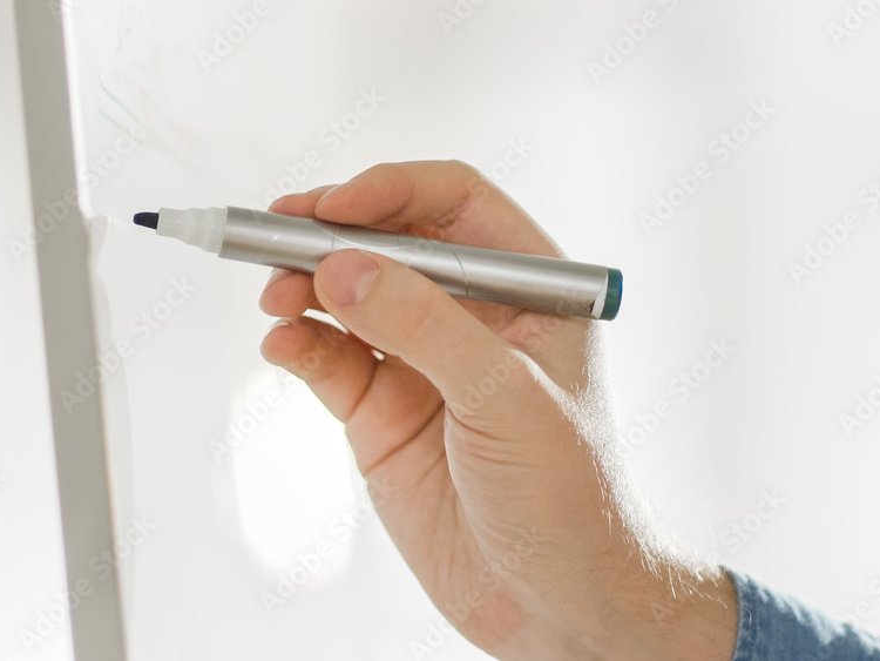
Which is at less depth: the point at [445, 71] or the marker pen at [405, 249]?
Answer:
the marker pen at [405, 249]
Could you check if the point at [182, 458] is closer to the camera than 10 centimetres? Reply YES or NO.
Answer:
NO
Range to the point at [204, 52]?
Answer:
11.9 inches
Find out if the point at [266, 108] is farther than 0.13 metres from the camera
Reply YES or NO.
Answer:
YES
